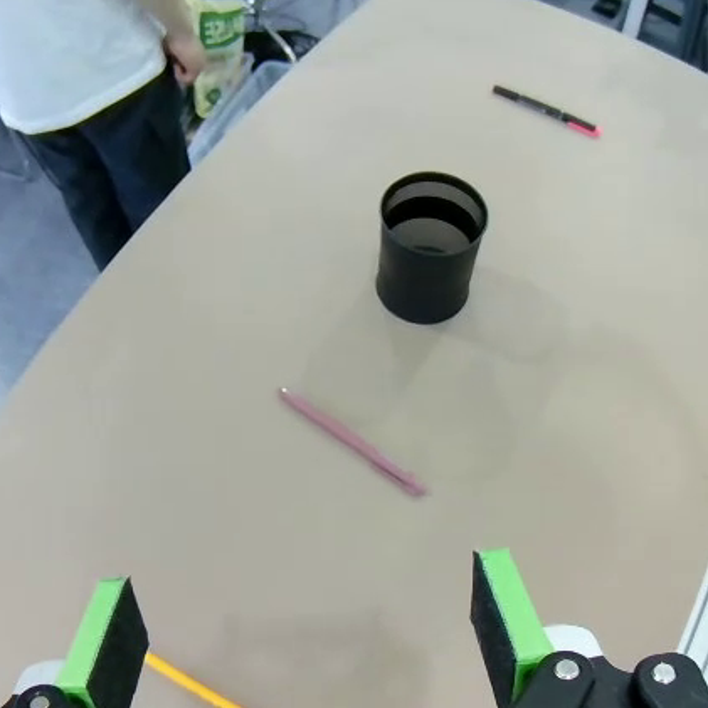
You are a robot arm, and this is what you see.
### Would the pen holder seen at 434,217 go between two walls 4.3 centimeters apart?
no

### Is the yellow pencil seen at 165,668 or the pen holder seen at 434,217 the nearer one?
the yellow pencil

